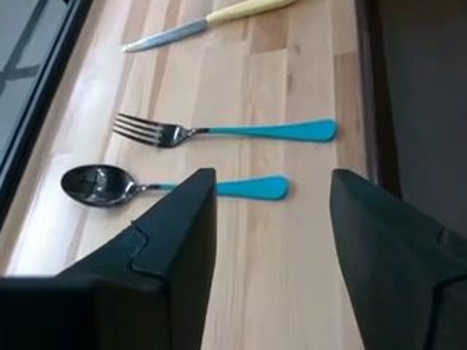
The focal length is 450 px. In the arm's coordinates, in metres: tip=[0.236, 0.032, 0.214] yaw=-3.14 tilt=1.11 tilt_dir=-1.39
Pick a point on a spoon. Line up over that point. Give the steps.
Spoon: pixel (99, 185)
Where the gripper would land: below the picture
Error right in the picture ≈ -0.203 m
Error up in the picture ≈ 0.156 m
Picture right, in the arm's axes = (cos(yaw), sin(yaw)) = (cos(-3.14), sin(-3.14)) = (-1.000, -0.002)
Picture up, in the arm's axes = (-sin(yaw), cos(yaw)) = (0.002, -1.000)
Move = error right · picture right + error up · picture up = -0.203 · (-1.000, -0.002) + 0.156 · (0.002, -1.000) = (0.203, -0.156) m
New position = tip + move = (0.236, 0.032) + (0.203, -0.156) = (0.439, -0.124) m
Length of the move = √(0.203² + (-0.156)²) = 0.256 m
Lined up already (within 0.02 m)? 0.256 ≥ 0.02, so no
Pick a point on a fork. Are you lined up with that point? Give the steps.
Fork: pixel (157, 134)
Where the gripper would land: below the picture
Error right in the picture ≈ -0.159 m
Error up in the picture ≈ 0.209 m
Picture right, in the arm's axes = (cos(yaw), sin(yaw)) = (cos(-3.14), sin(-3.14)) = (-1.000, -0.002)
Picture up, in the arm's axes = (-sin(yaw), cos(yaw)) = (0.002, -1.000)
Move = error right · picture right + error up · picture up = -0.159 · (-1.000, -0.002) + 0.209 · (0.002, -1.000) = (0.159, -0.209) m
New position = tip + move = (0.236, 0.032) + (0.159, -0.209) = (0.395, -0.177) m
Length of the move = √(0.159² + (-0.209)²) = 0.263 m
Lined up (within 0.02 m)? 0.263 ≥ 0.02, so no
